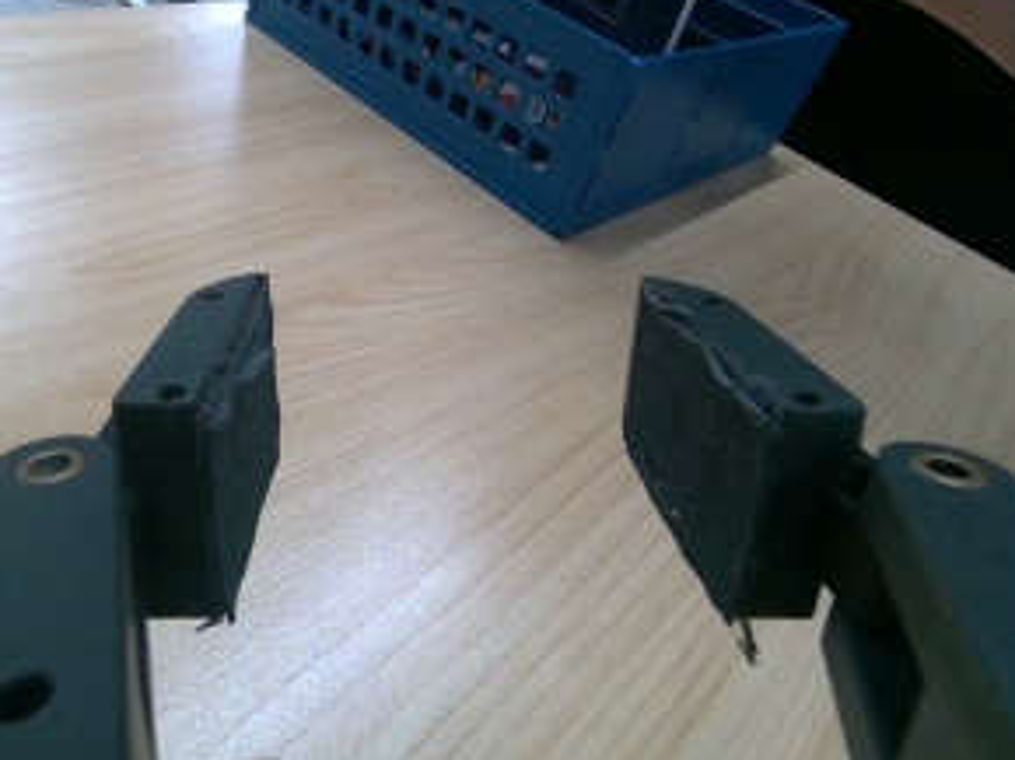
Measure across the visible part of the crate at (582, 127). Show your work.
Physical span ~ 30.6 cm
Edges: (296, 51), (785, 122)
Span in pixels = sqrt((785 - 296)**2 + (122 - 51)**2) = 494 px
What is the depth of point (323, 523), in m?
0.21
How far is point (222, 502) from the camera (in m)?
0.08
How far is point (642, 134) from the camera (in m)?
0.35
